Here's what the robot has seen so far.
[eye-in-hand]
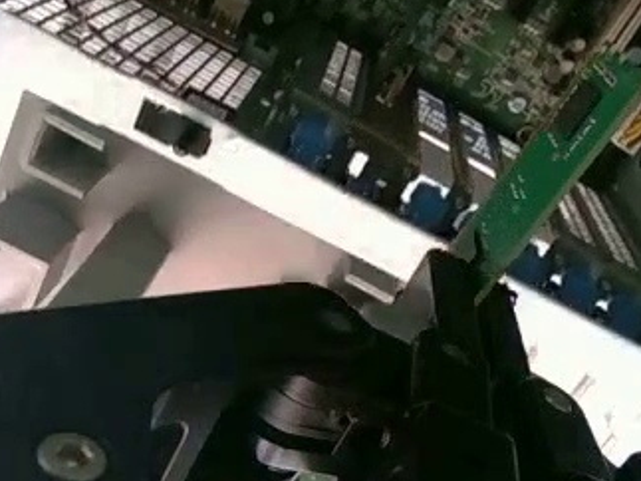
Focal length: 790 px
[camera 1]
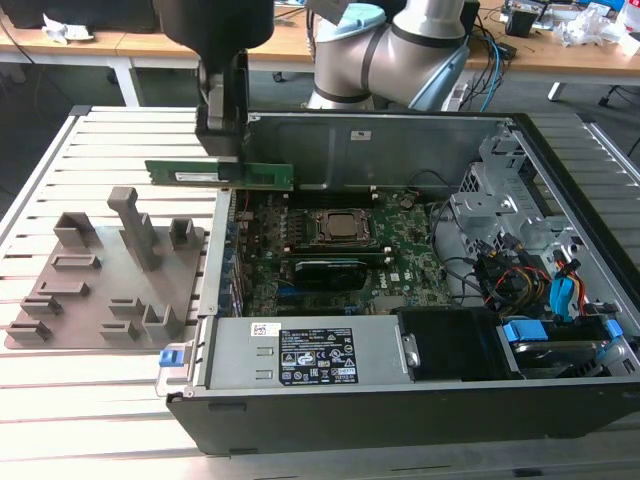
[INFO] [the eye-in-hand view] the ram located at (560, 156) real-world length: 5 cm
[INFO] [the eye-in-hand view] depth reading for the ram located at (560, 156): 16 cm
